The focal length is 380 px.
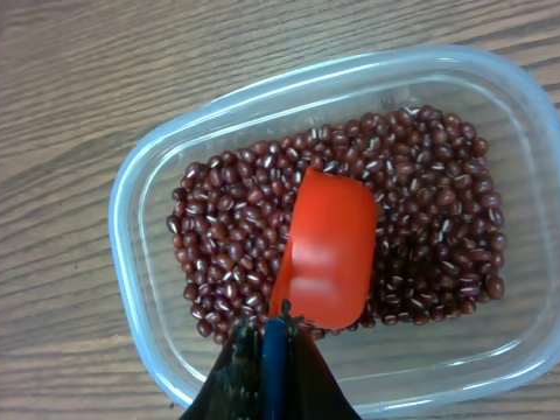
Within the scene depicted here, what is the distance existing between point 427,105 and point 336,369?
0.458 ft

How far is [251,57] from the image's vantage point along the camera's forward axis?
204 mm

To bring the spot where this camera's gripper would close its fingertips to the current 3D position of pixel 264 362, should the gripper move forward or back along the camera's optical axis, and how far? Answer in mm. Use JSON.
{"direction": "back", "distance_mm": 21}

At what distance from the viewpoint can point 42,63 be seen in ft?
0.756

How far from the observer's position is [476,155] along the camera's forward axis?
5.77 inches

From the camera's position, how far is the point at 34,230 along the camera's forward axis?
0.236 m

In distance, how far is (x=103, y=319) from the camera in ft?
0.752

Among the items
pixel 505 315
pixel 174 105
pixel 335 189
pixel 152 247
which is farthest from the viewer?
pixel 174 105

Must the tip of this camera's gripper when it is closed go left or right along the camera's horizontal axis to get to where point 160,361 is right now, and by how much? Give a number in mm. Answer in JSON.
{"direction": "left", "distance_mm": 45}

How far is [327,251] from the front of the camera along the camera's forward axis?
0.425 feet

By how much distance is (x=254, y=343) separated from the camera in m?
0.079

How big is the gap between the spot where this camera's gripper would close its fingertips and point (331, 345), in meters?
0.116

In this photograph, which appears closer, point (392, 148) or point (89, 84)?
point (392, 148)

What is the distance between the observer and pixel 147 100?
0.217 metres

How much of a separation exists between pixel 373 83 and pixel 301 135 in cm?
4.0

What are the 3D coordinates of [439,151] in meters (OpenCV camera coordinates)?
(0.063, -0.023, 0.149)

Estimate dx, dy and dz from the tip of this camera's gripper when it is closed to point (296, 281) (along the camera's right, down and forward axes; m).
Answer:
(0.005, -0.010, 0.034)

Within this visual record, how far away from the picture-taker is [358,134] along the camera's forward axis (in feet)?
0.514

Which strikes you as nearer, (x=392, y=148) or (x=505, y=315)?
(x=392, y=148)

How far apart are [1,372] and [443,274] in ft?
0.905

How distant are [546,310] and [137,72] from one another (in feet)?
0.818

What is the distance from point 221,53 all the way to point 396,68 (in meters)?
0.118

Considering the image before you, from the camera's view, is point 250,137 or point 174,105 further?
point 174,105

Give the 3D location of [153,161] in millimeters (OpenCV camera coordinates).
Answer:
(-47, -18, 141)

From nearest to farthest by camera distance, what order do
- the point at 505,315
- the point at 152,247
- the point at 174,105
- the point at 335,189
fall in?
the point at 335,189 < the point at 152,247 < the point at 505,315 < the point at 174,105

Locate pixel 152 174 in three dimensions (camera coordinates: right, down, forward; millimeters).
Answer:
(-49, -14, 145)

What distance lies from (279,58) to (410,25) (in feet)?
0.223
